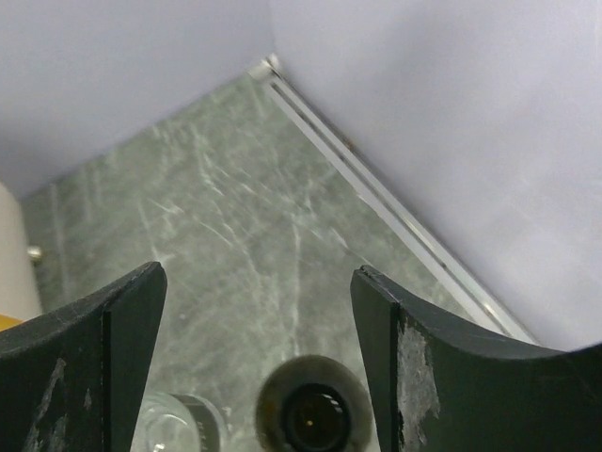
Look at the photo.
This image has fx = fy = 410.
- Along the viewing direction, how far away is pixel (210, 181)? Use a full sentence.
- Pixel (210, 181) lies at roughly 53.9 centimeters from the camera.
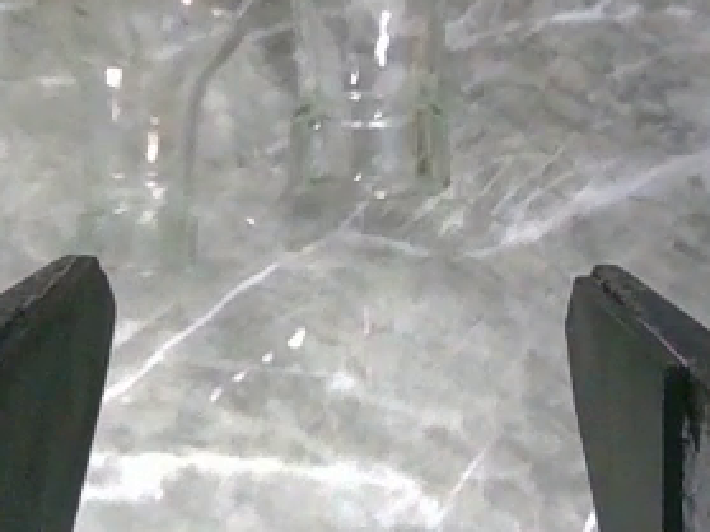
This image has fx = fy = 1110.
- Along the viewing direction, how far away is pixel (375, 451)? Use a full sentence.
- Pixel (375, 451) lies at roughly 33.7 centimeters from the camera.
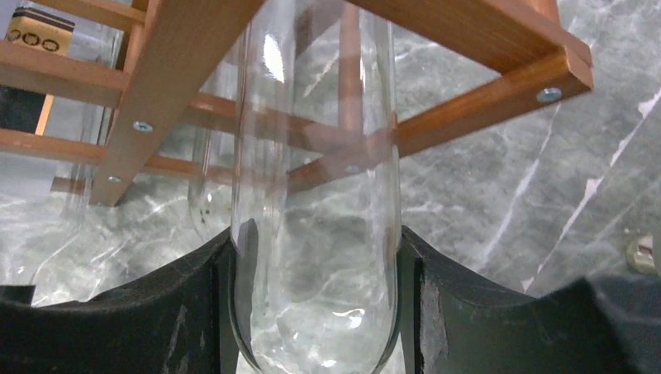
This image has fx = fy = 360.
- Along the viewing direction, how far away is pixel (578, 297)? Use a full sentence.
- Pixel (578, 297) lies at roughly 3.6 centimeters from the camera.
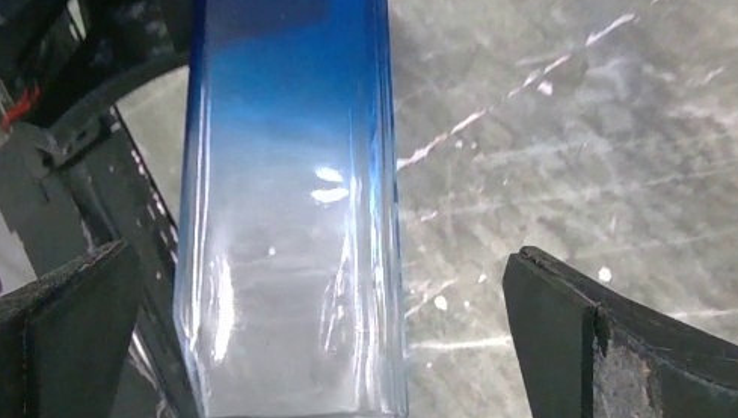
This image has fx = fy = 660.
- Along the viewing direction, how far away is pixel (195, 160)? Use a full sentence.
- Pixel (195, 160) lies at roughly 18.0 centimeters from the camera.
